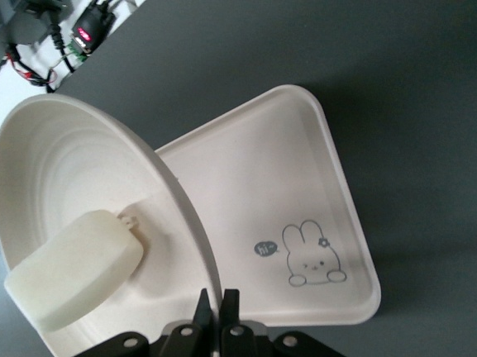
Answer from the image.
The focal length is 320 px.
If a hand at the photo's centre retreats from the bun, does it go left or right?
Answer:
right
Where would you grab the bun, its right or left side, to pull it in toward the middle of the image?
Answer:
right
